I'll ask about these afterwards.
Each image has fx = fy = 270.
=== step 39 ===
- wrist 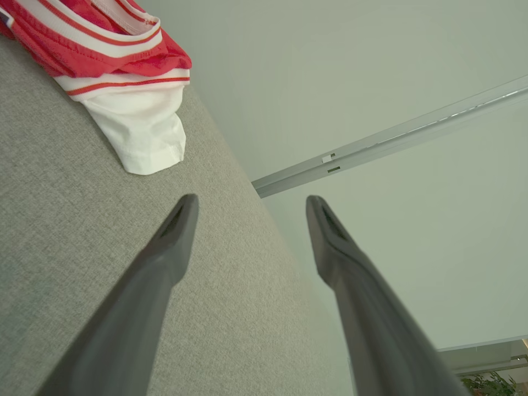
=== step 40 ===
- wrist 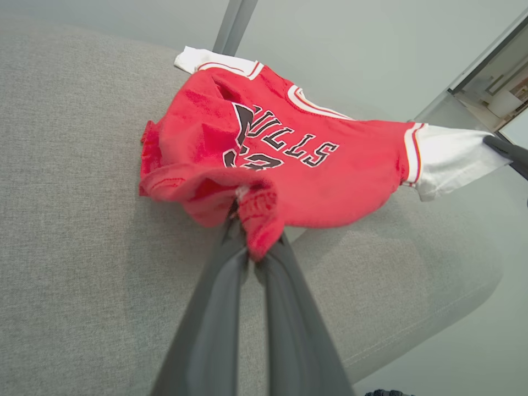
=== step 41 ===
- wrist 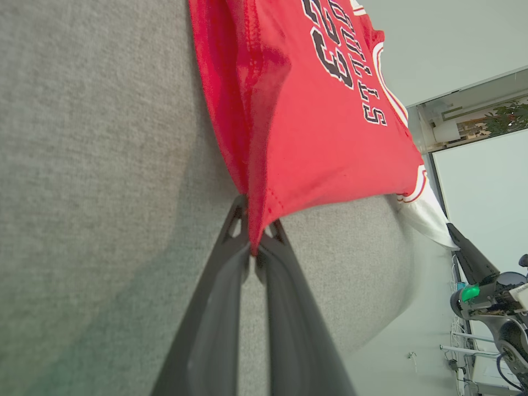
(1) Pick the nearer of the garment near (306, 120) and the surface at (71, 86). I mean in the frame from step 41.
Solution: surface at (71, 86)
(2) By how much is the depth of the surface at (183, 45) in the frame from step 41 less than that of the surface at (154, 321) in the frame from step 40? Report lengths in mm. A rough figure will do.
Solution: 69
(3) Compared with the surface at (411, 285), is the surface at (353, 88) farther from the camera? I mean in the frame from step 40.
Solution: yes
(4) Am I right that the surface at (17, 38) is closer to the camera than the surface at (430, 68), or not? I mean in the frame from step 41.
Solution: yes
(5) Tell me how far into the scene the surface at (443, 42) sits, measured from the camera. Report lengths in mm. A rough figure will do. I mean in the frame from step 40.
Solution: 1004
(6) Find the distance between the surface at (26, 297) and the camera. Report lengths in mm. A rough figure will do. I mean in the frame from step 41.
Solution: 69
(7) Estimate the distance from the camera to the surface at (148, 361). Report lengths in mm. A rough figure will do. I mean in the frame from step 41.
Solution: 99
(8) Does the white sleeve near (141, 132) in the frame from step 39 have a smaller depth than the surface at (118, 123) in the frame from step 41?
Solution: no
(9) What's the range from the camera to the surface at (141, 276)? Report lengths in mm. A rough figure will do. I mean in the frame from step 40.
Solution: 194
